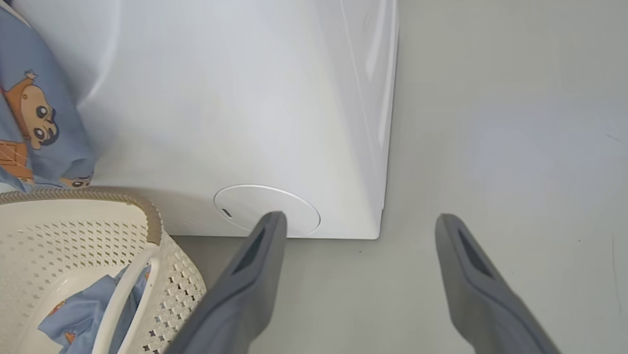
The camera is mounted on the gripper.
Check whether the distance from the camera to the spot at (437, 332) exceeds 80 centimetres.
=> No
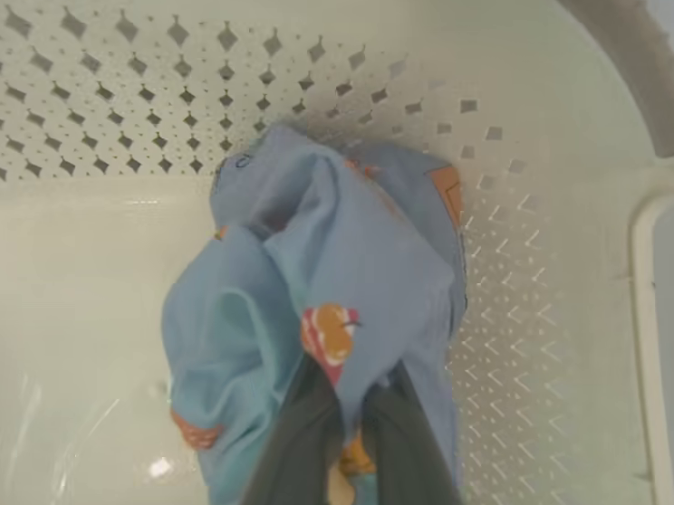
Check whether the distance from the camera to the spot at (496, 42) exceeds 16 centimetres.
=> No
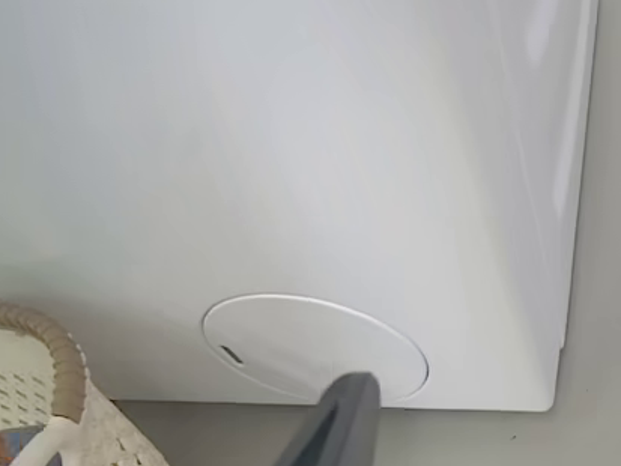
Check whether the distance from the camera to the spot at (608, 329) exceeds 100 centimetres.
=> No
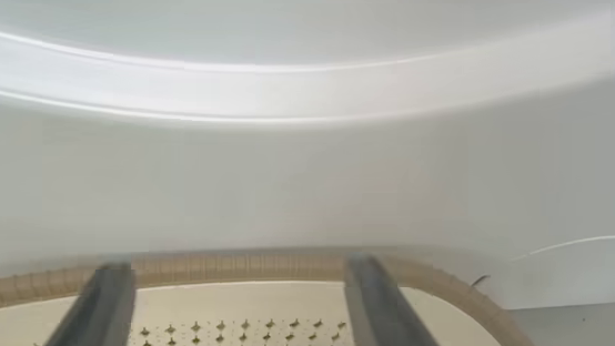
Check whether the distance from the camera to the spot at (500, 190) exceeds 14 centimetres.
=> Yes
